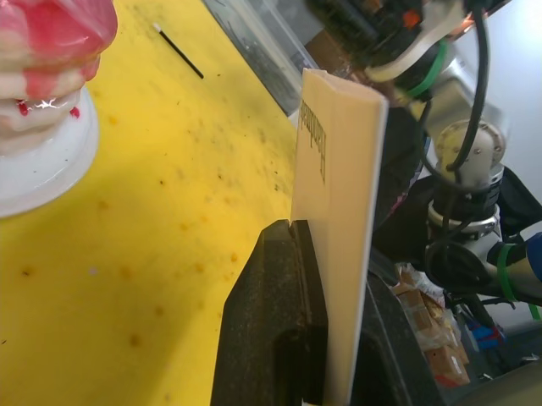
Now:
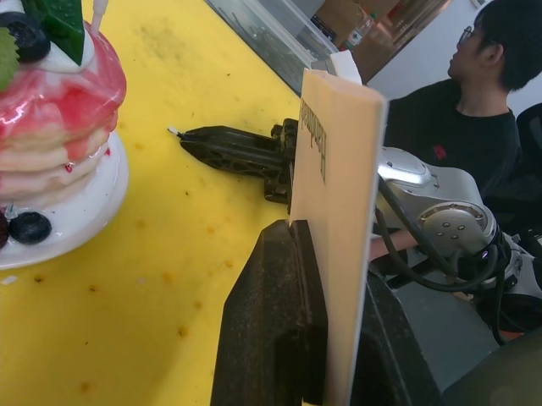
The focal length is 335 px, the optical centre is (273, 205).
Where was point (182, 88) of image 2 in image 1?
[170, 74]
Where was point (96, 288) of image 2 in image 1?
[31, 273]
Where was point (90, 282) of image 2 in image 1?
[24, 264]
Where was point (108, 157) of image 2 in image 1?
[76, 119]
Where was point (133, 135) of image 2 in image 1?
[108, 107]
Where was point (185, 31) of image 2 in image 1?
[179, 23]
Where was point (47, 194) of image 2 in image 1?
out of view
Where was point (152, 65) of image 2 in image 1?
[140, 44]
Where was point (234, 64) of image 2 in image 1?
[225, 67]
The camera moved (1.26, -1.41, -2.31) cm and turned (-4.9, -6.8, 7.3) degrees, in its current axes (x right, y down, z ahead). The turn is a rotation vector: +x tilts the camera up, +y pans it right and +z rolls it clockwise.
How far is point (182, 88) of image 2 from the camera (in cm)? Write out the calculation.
In image 1: (170, 74)
Lens distortion: small
With the camera's turn undone = (170, 74) rotated by (4.9, 6.8, -7.3) degrees = (192, 57)
Shift in y = 57 - 88 = -31 px
Pixels from centre = 57 - 205 = -148 px
Depth = (focal length · move down - pixels from centre · move ahead) / shift = (335 · (-1.41) - (-148) · (-2.31)) / (-31) = (-472.35 - 341.88) / (-31) = -814.23 / (-31) = 26.3 cm
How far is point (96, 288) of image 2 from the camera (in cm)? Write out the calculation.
In image 1: (31, 273)
Lens distortion: small
With the camera's turn undone = (31, 273) rotated by (4.9, 6.8, -7.3) degrees = (98, 265)
Shift in y = 265 - 288 = -23 px
Pixels from centre = 265 - 205 = 60 px
Depth = (focal length · move down - pixels from centre · move ahead) / shift = (335 · (-1.41) - 60 · (-2.31)) / (-23) = (-472.35 - (-138.6)) / (-23) = -333.75 / (-23) = 14.5 cm
